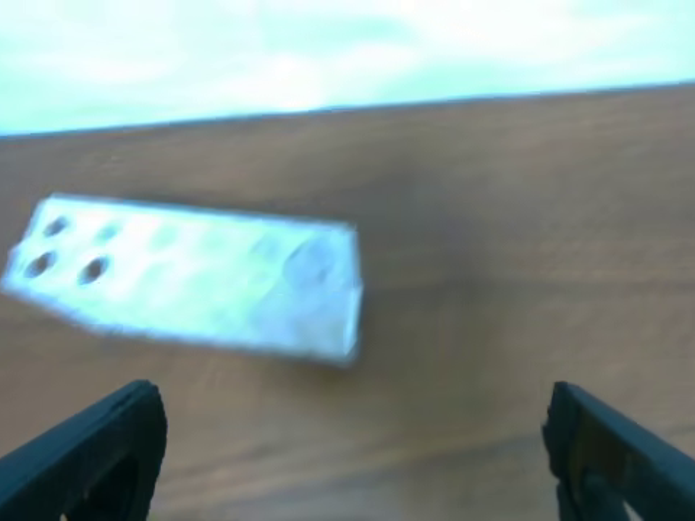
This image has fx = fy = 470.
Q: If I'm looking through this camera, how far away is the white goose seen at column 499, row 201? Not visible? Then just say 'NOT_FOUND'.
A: NOT_FOUND
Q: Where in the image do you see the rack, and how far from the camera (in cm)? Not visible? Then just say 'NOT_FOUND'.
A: column 197, row 275, 24.8 centimetres
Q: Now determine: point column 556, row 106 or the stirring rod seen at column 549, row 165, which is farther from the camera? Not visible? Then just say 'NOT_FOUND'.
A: NOT_FOUND
